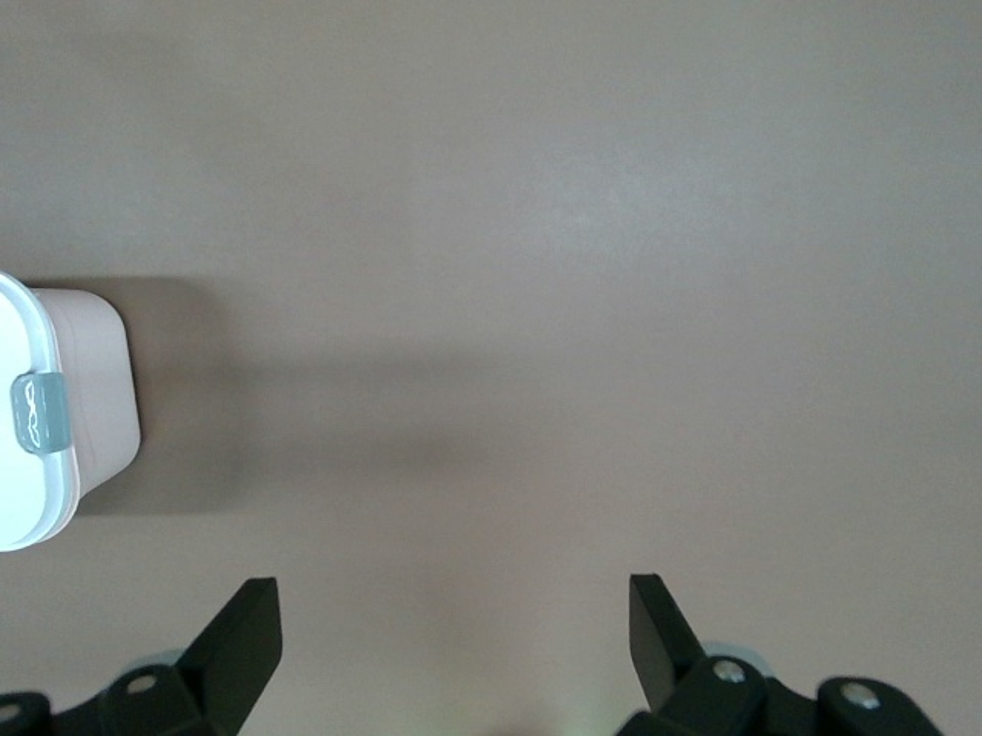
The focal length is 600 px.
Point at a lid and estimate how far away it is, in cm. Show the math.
Pixel: (39, 471)
Endpoints: (39, 302), (39, 540)
Span in the image = 540 - 302 = 238 px
True span: about 20.2 cm
Depth = focal length * true span / span in the image = 600 * 20.2 / 238 = 50.9 cm
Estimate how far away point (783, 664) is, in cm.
65.0
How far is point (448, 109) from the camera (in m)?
0.571
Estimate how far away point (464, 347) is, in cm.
60.9
